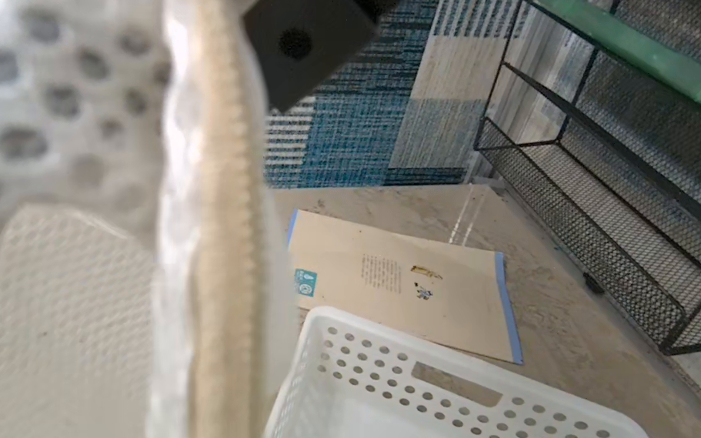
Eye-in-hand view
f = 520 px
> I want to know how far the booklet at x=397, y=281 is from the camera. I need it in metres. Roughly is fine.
Roughly 0.63 metres
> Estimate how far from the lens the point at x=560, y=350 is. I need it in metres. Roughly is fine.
Roughly 0.62 metres
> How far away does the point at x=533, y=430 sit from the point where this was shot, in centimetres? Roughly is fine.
Roughly 46 centimetres
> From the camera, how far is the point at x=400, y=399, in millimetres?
Roughly 479 millimetres
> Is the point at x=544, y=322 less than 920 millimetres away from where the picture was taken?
Yes
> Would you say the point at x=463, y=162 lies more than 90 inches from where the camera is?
No
